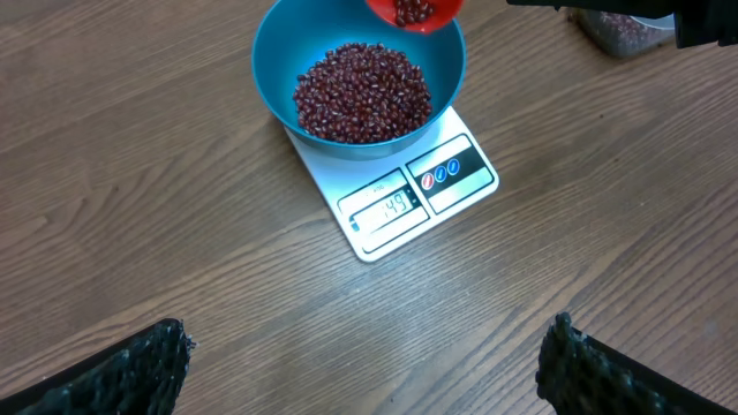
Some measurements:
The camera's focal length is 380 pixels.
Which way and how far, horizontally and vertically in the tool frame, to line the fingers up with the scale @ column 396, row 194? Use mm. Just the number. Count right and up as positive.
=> (+23, -68)
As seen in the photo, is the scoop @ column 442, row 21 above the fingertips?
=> yes
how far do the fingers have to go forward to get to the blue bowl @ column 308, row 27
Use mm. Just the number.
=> 309
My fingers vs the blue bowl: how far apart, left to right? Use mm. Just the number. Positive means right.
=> -57
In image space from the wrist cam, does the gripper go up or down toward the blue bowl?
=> up
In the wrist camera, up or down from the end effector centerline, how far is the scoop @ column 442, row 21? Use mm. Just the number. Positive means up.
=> +75
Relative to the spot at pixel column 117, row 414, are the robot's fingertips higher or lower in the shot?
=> higher
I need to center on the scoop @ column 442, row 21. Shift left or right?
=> right
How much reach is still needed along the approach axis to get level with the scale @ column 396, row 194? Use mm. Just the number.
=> 245
